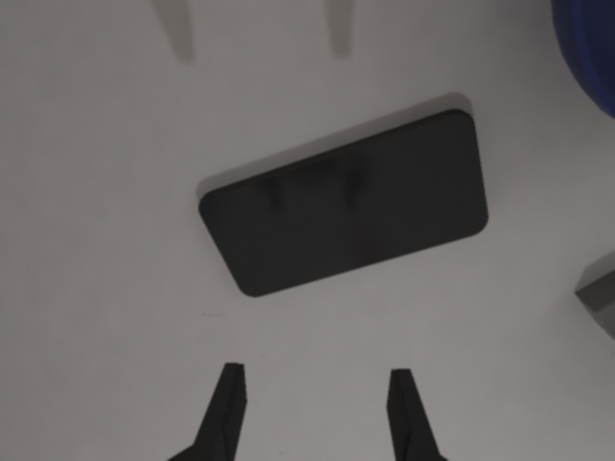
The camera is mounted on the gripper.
the phone at pixel (351, 205) in-plane gripper correction: right by 0.02 metres, up by 0.04 metres
closest to end effector among the surface at (536, 370) and the surface at (163, 316): the surface at (163, 316)
in-plane offset from the gripper axis to the surface at (458, 437): right by 0.12 metres, down by 0.18 metres
the phone at pixel (351, 205) ahead of fingertips along the gripper's pointing direction: 0.09 metres
the surface at (458, 437) along-axis offset from the jaw tips: 0.11 metres
